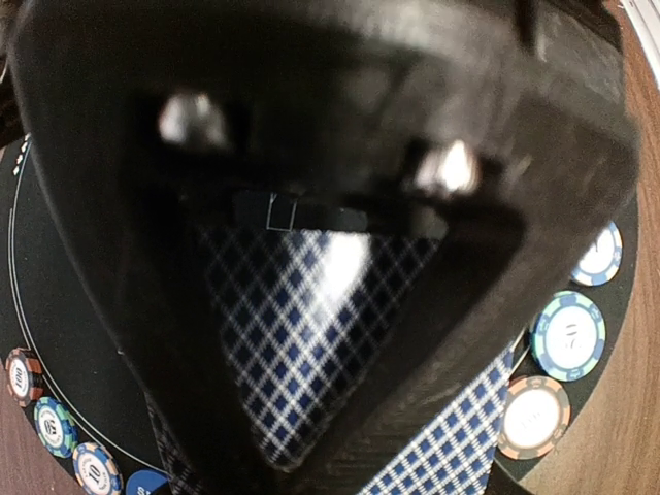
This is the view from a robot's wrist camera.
How far apart are the fingertips and the chip at pixel (537, 409)? I need it in mm. No need to be exact. Tell me briefly.
Answer:
94 millimeters from the fingertips.
